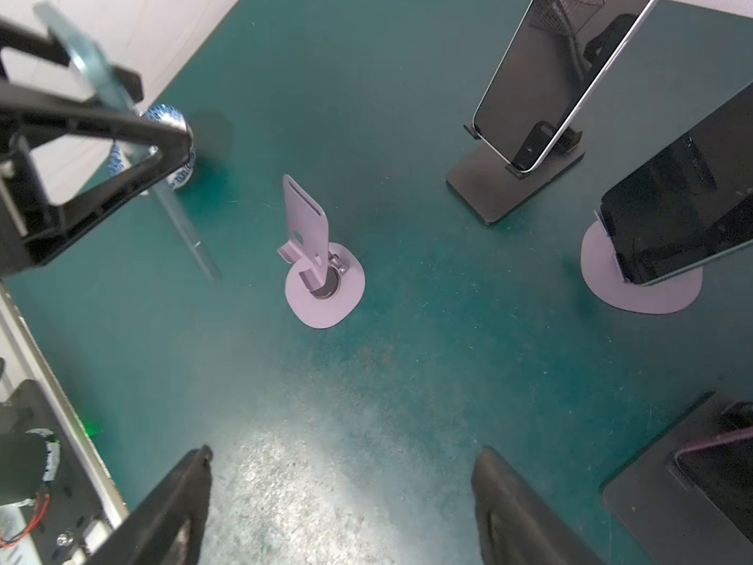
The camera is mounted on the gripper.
jaw tip to the lilac stand seen at [309, 232] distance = 21 centimeters
